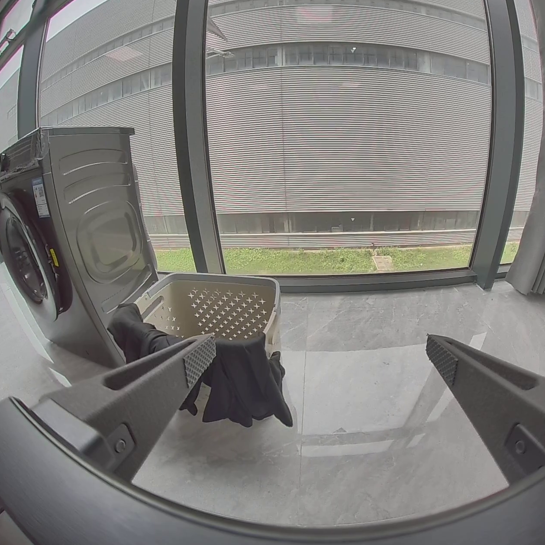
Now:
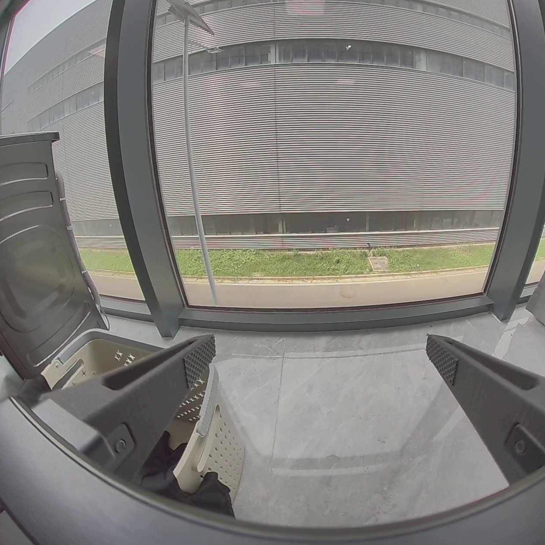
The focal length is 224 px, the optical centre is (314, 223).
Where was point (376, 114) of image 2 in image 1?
[382, 118]
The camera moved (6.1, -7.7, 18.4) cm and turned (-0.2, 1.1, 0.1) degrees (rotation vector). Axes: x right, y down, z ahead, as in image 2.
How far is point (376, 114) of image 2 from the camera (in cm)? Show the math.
In image 1: (382, 118)
Lens distortion: too large to triangulate
Depth ≈ 74.1 cm
